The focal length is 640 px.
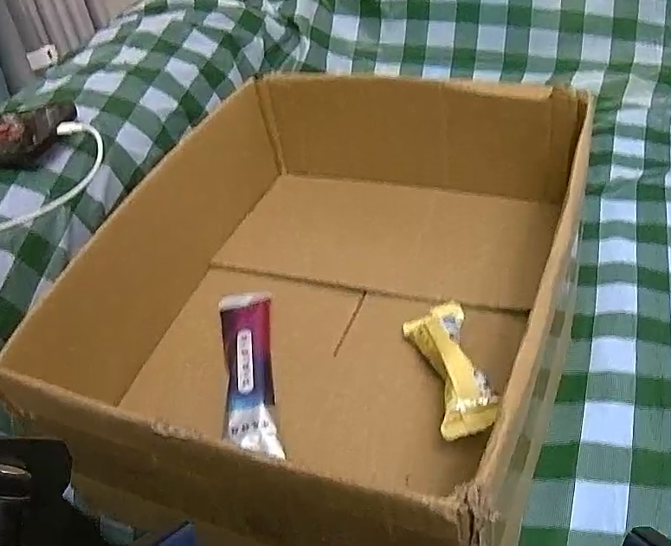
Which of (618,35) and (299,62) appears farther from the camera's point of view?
(299,62)

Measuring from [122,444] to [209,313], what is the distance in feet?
0.614

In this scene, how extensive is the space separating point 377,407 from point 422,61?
1.662 feet

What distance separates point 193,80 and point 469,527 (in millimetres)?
528

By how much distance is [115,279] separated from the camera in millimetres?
418

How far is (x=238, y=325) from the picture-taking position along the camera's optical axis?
0.444 meters

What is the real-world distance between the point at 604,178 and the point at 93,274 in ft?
1.431

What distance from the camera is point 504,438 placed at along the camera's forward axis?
233 mm

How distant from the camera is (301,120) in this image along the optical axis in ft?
1.812

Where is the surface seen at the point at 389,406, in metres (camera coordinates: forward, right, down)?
(0.382, 0.032, 0.080)

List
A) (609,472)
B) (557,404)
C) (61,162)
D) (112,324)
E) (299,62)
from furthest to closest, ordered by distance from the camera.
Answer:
1. (299,62)
2. (61,162)
3. (112,324)
4. (557,404)
5. (609,472)

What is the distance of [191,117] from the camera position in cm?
61.3

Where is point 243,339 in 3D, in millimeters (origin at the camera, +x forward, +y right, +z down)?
(428, -61, 43)

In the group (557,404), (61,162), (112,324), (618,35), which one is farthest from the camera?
(618,35)

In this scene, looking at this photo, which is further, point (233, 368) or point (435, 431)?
point (233, 368)

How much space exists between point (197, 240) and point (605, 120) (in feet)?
1.388

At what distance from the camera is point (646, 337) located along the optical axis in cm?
41.0

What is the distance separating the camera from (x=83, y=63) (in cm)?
59.3

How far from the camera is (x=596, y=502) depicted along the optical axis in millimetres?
327

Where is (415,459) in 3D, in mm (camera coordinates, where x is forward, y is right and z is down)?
(348, 44, 103)

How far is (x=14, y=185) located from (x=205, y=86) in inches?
9.57

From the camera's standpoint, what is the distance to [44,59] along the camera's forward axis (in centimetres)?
89.0

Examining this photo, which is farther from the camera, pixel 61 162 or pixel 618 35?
pixel 618 35
